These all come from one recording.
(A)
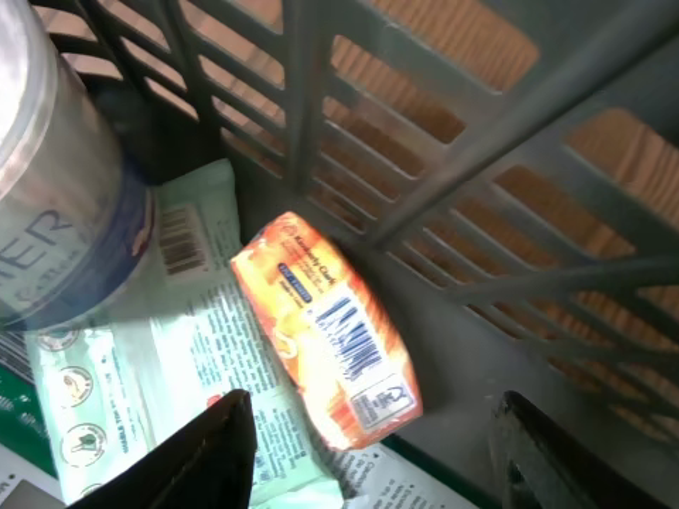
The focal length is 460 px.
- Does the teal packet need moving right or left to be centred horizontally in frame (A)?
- right
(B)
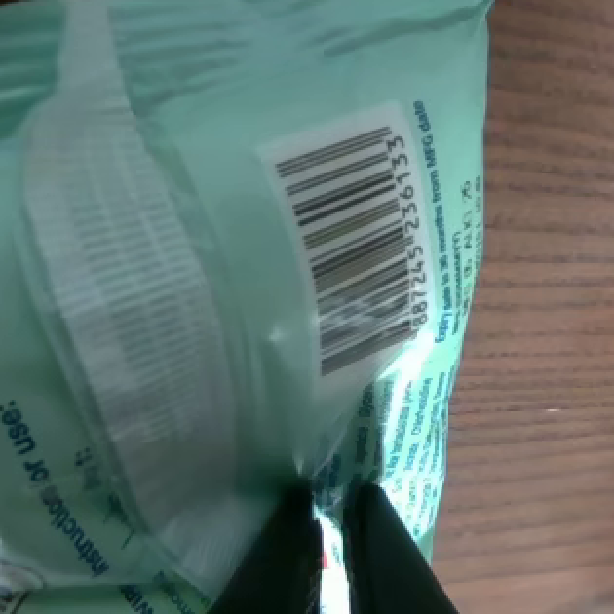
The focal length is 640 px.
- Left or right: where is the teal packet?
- left
